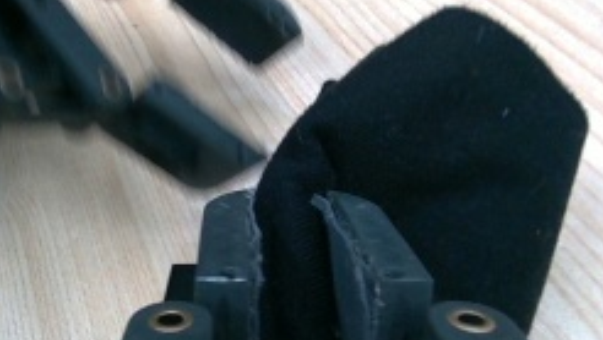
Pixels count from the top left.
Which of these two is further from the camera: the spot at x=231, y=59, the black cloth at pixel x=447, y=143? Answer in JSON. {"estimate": "spot at x=231, y=59"}
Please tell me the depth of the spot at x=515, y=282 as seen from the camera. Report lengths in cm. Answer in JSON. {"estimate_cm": 9.9}
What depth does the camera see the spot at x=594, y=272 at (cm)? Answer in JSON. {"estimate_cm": 14.7}
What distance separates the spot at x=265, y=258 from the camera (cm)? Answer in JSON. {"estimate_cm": 9.0}
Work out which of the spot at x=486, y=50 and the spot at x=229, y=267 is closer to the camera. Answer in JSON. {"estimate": "spot at x=229, y=267"}
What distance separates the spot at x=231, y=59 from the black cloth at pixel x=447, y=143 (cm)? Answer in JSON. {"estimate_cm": 13.0}
